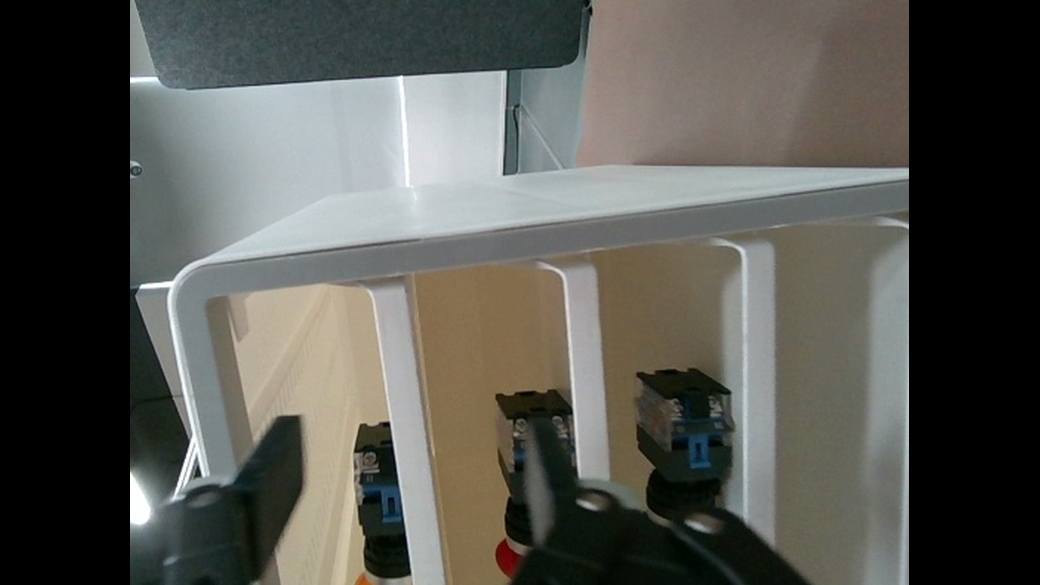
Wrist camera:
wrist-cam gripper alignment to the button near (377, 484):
0.020m left / 0.045m down.
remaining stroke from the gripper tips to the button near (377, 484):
0.074m.
